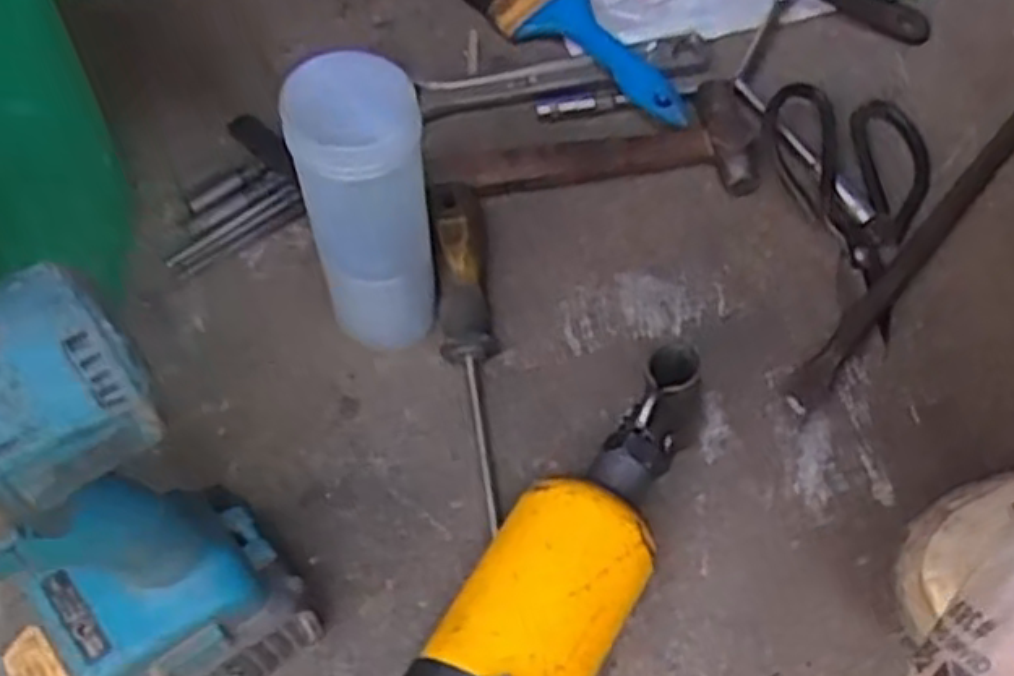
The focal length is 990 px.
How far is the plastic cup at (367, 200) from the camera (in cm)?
47.8
